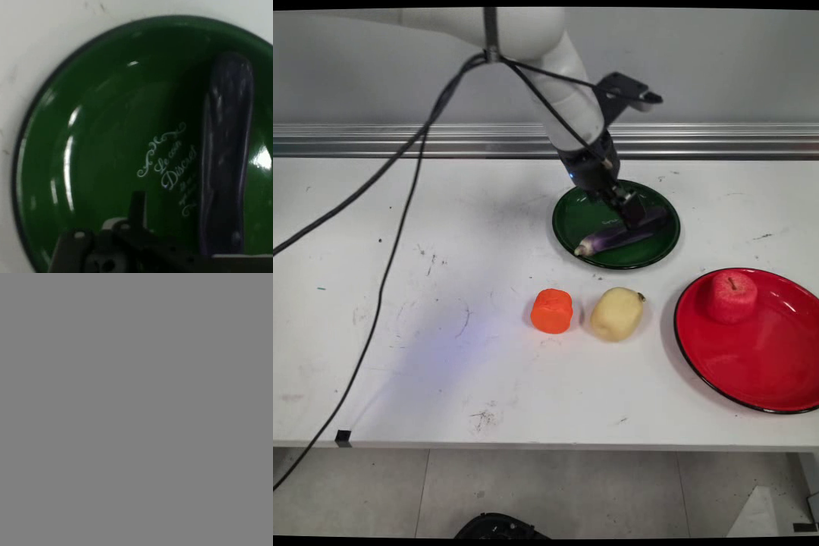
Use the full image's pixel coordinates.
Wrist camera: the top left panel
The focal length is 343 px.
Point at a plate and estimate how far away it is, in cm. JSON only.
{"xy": [99, 148], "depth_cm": 25.5}
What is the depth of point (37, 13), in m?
0.268
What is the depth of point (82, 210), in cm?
24.7
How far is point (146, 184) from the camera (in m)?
0.256
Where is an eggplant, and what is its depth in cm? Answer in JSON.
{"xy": [226, 154], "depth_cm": 22.8}
